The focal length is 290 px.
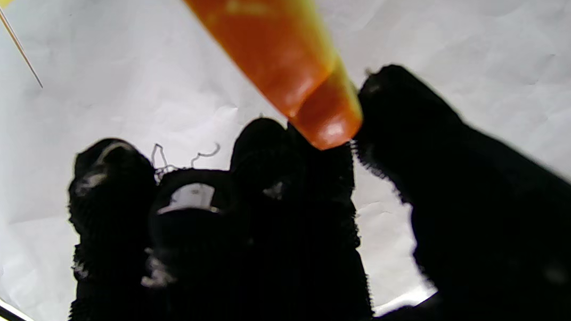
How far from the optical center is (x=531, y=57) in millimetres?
612

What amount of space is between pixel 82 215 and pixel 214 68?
64.9cm

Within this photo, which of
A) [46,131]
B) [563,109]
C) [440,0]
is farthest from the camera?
[563,109]

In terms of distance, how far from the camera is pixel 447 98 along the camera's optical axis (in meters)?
0.624

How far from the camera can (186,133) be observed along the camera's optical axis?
649 millimetres

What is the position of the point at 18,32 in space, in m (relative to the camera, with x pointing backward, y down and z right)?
(-0.475, -0.234, -0.485)

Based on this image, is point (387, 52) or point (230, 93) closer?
point (387, 52)

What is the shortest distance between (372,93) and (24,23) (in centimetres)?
67.8

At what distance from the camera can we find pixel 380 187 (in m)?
0.684

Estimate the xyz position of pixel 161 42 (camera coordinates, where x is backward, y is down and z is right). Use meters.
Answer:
(-0.591, -0.251, -0.263)

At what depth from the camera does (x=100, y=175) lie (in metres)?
0.058

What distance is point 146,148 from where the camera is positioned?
61.1cm

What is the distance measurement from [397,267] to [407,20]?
0.552m

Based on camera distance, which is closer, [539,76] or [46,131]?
[46,131]

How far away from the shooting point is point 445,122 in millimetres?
69

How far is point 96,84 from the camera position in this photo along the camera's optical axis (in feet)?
1.801

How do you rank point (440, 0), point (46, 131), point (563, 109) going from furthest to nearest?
1. point (563, 109)
2. point (440, 0)
3. point (46, 131)

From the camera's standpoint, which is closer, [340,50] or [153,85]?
[153,85]

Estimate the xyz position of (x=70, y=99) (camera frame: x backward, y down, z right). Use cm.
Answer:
(-53.8, -12.2, -42.9)

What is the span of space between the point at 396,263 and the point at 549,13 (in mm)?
598

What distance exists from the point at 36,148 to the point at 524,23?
0.989m

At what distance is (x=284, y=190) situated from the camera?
72mm

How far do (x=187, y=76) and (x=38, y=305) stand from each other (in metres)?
0.627
